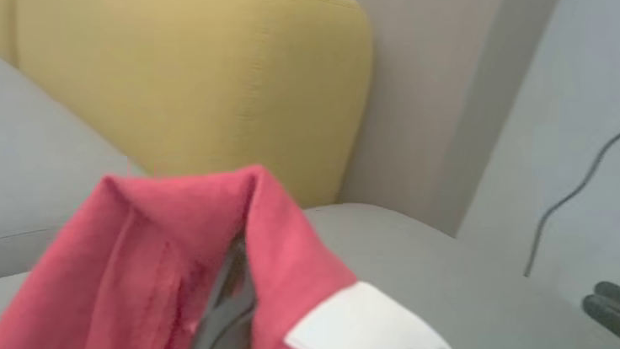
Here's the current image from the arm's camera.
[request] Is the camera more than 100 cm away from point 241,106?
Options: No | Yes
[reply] No
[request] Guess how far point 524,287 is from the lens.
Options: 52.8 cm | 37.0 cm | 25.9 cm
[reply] 52.8 cm
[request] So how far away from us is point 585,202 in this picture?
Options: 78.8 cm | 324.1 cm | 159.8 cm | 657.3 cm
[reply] 78.8 cm
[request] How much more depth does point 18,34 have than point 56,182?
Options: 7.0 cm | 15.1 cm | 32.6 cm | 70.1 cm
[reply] 70.1 cm
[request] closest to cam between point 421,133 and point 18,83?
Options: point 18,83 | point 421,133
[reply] point 421,133
